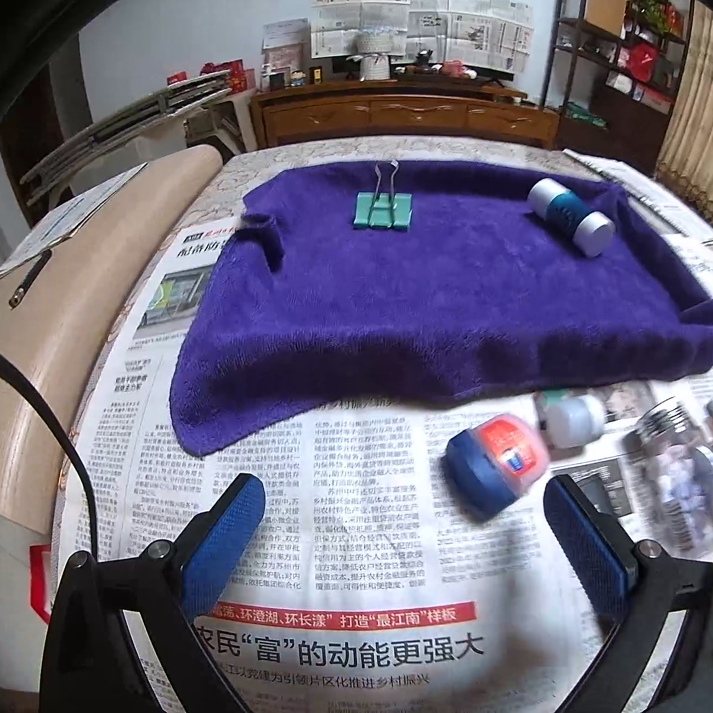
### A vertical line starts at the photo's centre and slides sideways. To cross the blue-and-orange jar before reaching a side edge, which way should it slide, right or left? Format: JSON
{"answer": "right"}

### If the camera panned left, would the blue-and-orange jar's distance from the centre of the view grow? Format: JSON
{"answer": "yes"}

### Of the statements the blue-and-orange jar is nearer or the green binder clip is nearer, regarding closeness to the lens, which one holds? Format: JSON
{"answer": "the blue-and-orange jar is nearer"}

